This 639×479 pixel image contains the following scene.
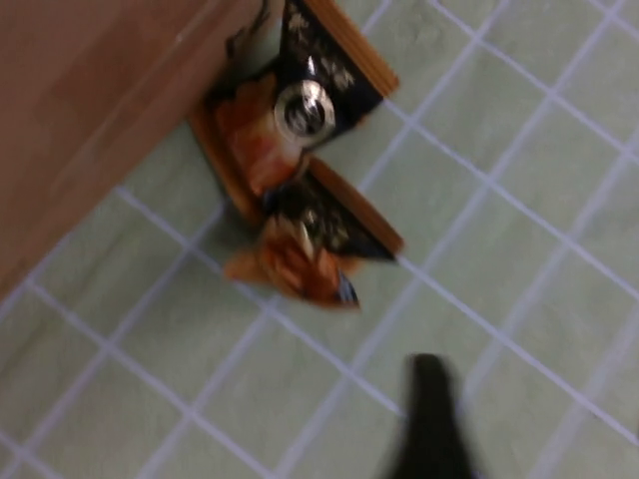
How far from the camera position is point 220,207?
0.821 ft

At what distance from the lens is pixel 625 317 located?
254 mm

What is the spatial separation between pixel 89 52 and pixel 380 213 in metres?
0.135

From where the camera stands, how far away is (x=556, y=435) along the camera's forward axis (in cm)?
24.4

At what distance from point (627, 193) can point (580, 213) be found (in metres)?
0.024

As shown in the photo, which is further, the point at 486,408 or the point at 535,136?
the point at 535,136

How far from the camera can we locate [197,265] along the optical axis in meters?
0.246

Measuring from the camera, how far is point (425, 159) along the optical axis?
261 millimetres

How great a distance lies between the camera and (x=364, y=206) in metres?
0.243

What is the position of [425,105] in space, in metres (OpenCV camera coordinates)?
(0.048, -0.063, 0.266)

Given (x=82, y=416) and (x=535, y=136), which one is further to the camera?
(x=535, y=136)

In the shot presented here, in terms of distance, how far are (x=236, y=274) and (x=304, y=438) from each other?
7.0 cm

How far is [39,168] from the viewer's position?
0.595 ft

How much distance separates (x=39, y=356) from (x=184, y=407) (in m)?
0.059

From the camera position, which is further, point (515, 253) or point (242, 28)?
point (515, 253)

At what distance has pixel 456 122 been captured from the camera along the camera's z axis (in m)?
0.265

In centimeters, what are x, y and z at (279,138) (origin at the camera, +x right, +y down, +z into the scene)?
(-1.4, -4.2, 23.3)

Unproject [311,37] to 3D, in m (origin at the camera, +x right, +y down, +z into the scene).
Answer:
(-0.002, -0.079, 0.228)

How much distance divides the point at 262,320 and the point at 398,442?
0.072 metres

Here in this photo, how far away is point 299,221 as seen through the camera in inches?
9.00

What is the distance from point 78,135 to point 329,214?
94 mm
